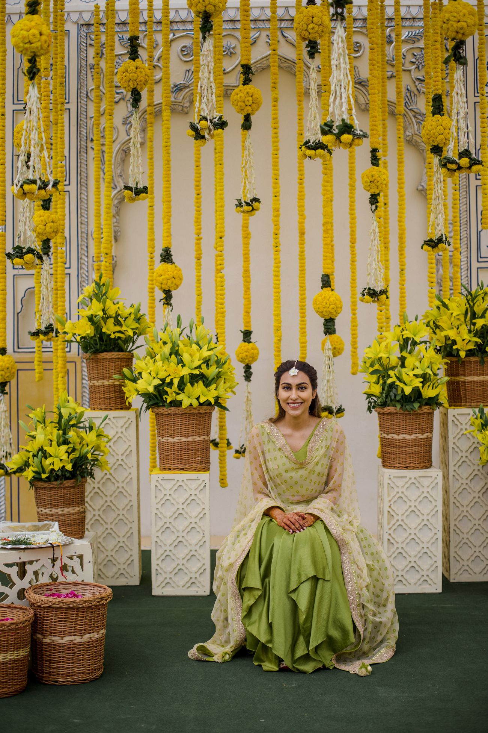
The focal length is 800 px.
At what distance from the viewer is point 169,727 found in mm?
2330

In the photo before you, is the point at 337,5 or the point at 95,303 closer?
the point at 337,5

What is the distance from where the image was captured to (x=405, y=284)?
499cm

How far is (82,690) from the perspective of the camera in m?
2.62

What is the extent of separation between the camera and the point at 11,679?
255 cm

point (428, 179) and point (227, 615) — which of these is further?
point (428, 179)

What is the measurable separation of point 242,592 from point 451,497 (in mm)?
1478

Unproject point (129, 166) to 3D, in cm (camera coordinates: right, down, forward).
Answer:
(-66, -116, 463)

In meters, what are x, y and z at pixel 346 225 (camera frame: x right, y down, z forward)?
(0.65, -0.89, 5.07)

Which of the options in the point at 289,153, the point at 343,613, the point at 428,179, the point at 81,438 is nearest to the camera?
the point at 343,613

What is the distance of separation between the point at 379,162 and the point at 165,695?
268cm

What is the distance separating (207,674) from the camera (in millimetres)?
2764

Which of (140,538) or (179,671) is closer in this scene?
(179,671)

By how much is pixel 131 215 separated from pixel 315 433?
2454mm

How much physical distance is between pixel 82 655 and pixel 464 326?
2.32 meters

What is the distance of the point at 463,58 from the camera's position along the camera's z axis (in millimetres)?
3451

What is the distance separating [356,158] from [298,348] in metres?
1.25

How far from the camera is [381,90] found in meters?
4.34

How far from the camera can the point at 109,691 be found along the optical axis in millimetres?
2619

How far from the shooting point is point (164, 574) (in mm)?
3779

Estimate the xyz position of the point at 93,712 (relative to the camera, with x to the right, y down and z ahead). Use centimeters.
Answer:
(-46, 106, 245)

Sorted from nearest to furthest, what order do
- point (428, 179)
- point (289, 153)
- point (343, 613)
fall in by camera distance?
point (343, 613)
point (428, 179)
point (289, 153)

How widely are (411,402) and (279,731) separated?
1807 mm
